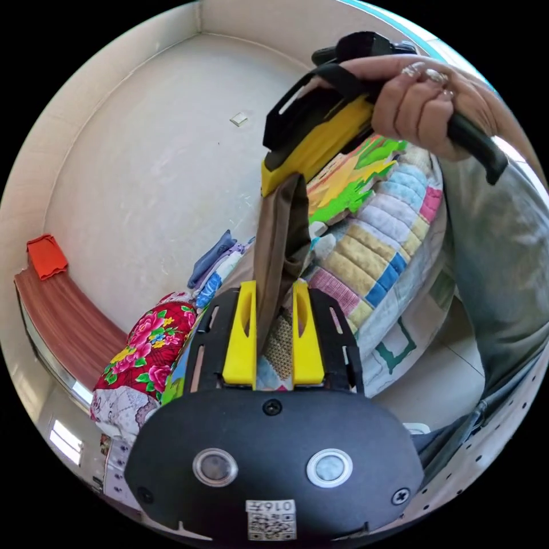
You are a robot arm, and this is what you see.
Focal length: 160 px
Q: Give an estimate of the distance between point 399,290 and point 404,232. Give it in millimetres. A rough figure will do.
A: 97 millimetres
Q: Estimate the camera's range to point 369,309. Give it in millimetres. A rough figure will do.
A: 209 millimetres
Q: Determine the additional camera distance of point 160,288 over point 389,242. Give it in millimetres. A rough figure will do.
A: 1030 millimetres
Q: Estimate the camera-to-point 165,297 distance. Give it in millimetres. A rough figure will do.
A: 1175 millimetres
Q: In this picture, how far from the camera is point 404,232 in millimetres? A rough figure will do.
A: 192 millimetres
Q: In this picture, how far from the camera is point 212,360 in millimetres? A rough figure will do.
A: 66 millimetres
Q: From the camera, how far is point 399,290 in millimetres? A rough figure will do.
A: 227 millimetres
